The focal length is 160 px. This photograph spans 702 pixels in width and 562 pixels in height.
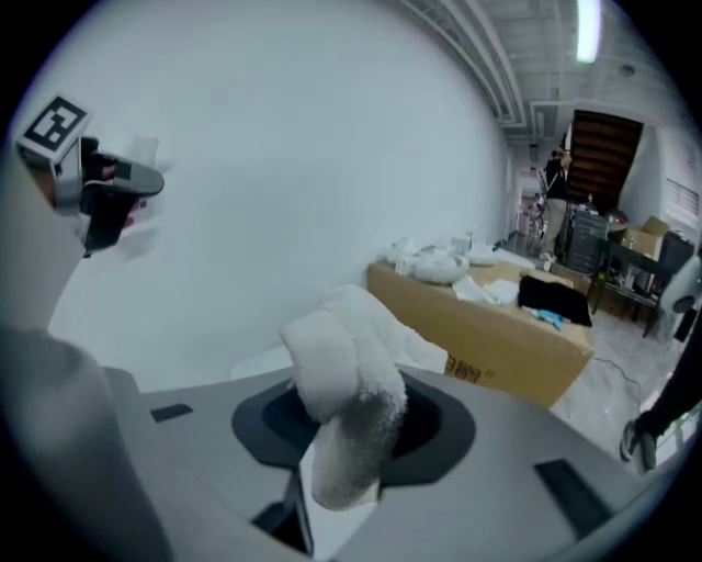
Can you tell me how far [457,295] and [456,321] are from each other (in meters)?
0.075

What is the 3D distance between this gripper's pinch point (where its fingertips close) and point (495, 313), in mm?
438

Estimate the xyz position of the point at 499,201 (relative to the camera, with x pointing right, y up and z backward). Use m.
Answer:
(2.421, 1.339, -2.060)

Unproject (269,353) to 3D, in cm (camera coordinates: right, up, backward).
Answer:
(-27.2, -23.2, -47.4)

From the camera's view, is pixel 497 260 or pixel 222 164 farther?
pixel 497 260

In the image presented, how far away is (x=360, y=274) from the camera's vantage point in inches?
29.55

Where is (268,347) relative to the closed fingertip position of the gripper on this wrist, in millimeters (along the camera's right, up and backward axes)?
(-328, -203, -474)

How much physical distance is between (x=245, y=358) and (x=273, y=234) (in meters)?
0.472

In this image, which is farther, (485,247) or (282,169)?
(485,247)

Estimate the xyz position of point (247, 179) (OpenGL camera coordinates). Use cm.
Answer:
(-31.4, 30.2, -39.2)

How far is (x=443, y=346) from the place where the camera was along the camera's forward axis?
49.1 cm

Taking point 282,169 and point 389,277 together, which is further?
point 389,277

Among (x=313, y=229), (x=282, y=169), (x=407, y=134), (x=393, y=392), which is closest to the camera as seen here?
(x=393, y=392)

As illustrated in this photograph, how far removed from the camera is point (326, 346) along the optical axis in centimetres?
7.5

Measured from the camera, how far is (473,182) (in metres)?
1.242

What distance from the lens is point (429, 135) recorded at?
0.753 meters

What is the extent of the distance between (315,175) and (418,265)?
0.478 m

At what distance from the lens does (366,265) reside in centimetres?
75.5

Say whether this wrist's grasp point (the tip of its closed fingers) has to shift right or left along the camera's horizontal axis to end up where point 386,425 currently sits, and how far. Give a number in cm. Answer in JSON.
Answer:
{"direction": "right", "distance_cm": 2.2}

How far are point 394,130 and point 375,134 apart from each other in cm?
13.9

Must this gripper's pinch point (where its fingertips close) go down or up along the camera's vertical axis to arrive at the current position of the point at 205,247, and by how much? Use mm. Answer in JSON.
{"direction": "up", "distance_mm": 153}

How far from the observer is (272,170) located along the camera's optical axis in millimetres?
425

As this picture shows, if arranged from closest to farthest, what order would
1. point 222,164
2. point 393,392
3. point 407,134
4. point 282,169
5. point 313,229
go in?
point 393,392 → point 222,164 → point 282,169 → point 313,229 → point 407,134

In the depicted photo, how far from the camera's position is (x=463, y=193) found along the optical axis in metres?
1.156

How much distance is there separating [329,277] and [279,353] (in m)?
0.339

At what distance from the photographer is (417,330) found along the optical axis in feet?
1.885

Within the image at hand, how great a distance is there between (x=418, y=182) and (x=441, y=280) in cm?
63.1
